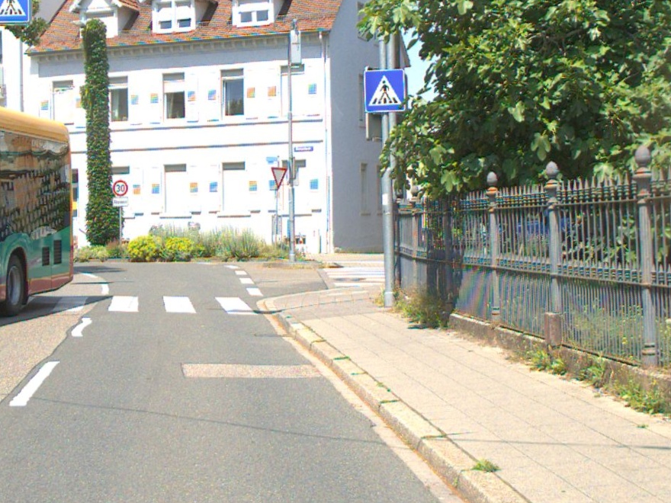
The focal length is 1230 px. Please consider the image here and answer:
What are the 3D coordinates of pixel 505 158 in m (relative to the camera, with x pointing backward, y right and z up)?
(-14.97, 2.03, 1.06)

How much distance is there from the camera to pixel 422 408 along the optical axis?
9475mm

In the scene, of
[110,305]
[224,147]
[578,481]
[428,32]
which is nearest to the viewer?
[578,481]

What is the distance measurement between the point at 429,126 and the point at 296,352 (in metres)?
2.92

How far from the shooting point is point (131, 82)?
50.6 m

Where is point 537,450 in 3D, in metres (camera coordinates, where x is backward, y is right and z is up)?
(-7.66, 1.21, -1.15)

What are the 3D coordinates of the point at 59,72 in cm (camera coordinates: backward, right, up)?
(-5161, -1175, 726)

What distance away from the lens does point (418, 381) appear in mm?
10785

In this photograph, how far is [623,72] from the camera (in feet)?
45.6

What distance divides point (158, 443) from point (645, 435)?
123 inches

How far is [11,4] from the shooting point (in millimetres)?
24726

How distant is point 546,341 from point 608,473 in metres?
4.54

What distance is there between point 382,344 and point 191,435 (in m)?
5.47

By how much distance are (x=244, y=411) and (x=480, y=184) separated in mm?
5350

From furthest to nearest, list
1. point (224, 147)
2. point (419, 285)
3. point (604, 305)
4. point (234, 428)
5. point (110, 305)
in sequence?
point (224, 147), point (110, 305), point (419, 285), point (604, 305), point (234, 428)

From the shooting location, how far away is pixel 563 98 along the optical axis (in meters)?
13.5

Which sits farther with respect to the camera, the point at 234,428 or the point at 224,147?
the point at 224,147

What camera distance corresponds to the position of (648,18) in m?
14.2

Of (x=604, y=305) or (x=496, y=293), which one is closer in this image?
(x=604, y=305)

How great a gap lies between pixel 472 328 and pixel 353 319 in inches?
127

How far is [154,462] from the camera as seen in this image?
7.61m

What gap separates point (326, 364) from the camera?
13077 mm

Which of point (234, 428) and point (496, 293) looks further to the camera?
point (496, 293)
